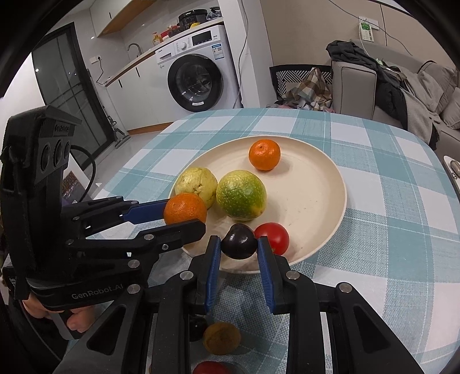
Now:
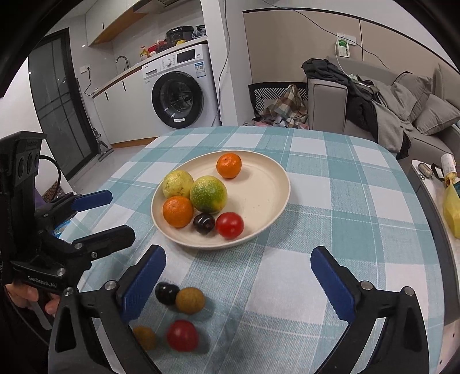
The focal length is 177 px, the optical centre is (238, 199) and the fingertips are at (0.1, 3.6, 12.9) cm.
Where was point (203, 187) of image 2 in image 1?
[237, 187]
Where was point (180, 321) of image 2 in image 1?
[208, 363]
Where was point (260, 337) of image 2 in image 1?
out of view
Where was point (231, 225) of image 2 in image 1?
[275, 242]
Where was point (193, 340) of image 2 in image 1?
out of view
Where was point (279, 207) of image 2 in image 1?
[336, 215]
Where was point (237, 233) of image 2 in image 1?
[282, 251]
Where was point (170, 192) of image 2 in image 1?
[184, 187]
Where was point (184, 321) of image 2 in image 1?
[214, 362]
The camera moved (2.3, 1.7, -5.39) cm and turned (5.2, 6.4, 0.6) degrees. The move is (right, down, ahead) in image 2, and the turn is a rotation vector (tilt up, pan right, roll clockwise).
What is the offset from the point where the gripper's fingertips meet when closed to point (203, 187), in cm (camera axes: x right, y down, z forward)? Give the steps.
Same point in image 1: (237, 187)
Lens distortion: small
Corrected for the turn = (237, 187) rotated by (-5.2, -6.4, -0.6) degrees = (217, 203)
Shift in y = 203 − 187 = 16 px
Pixels from centre = 203 − 199 = 4 px
Depth = (focal length × move down − pixels from centre × move ahead) ÷ shift = (177 × 1.7 − 4 × (-5.39)) ÷ 16 = (300.9 − (-21.56)) ÷ 16 = 322.46 ÷ 16 = 20.2 cm
Right of the camera = (x − centre x) × depth ÷ focal length = (203 − 238) × 20.2 ÷ 177 = -4.0 cm
Down from the camera = (y − centre y) × depth ÷ focal length = (187 − 199) × 20.2 ÷ 177 = -1.4 cm
From the fingertips = (right, down, depth) − fingertips = (-4.0, -1.4, 20.2) − (0.1, 3.6, 12.9) = (-4.1, -5.0, 7.3) cm
If I closed now, would that point be between the fingertips? no
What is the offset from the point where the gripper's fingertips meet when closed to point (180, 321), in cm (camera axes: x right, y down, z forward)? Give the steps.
Same point in image 1: (208, 363)
Lens distortion: too large to triangulate
Depth ≈ 12.1 cm
Right of the camera ≈ -5.1 cm
Down from the camera ≈ 10.7 cm
From the fingertips = (right, down, depth) − fingertips = (-5.1, 10.7, 12.1) − (0.1, 3.6, 12.9) = (-5.2, 7.1, -0.8) cm
If I closed now, would that point be between the fingertips? no
